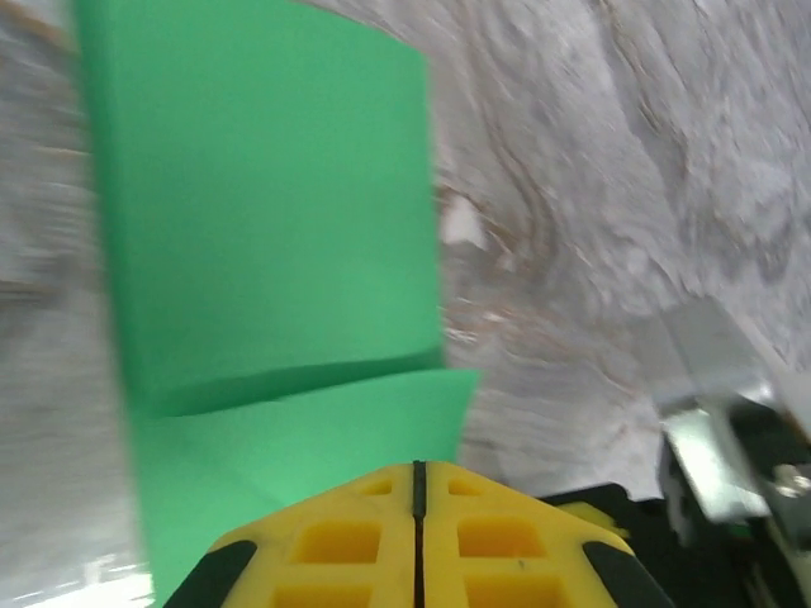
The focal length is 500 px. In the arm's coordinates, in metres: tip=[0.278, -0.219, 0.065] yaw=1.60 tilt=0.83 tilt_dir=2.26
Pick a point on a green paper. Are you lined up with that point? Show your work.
Green paper: pixel (221, 469)
Spot straight below the gripper: (286, 438)
Offset right in the image ≈ -0.018 m
Offset up in the image ≈ -0.005 m
Image right, in the arm's axes = (cos(yaw), sin(yaw)) = (cos(1.60), sin(1.60)) = (-0.029, 1.000)
Image up, in the arm's axes = (-sin(yaw), cos(yaw)) = (-1.000, -0.029)
Move = offset right · image right + offset up · image up = -0.018 · (-0.029, 1.000) + (-0.005) · (-1.000, -0.029) = (0.006, -0.018) m
New position = tip + move = (0.278, -0.219) + (0.006, -0.018) = (0.284, -0.237) m
Length of the move = √(0.006² + (-0.018)²) = 0.019 m
Lined up (within 0.02 m)? 0.019 < 0.02, so yes
